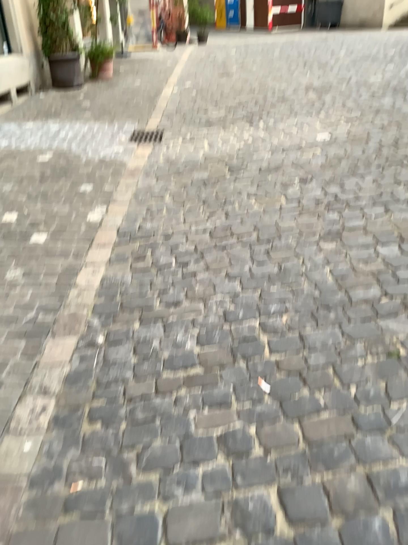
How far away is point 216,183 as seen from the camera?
3834 mm

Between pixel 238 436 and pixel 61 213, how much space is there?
238cm

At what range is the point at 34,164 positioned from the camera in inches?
173

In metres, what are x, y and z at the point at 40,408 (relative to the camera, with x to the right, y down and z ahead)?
(-0.68, 0.57, 1.87)

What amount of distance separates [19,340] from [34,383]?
31 cm

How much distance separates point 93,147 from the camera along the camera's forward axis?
4.84m

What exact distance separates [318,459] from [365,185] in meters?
2.49

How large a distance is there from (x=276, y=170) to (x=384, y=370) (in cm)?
245

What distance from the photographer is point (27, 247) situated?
2990 mm

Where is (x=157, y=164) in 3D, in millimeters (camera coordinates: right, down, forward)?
(-459, -1029, 4359)

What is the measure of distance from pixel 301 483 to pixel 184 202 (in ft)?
8.06

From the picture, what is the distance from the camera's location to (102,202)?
3611 millimetres

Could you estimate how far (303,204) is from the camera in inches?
130

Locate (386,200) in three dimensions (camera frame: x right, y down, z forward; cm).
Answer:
(130, -51, 324)

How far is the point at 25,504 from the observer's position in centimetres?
152

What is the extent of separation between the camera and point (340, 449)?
159cm

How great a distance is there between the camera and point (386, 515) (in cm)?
137

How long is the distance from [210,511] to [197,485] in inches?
4.1
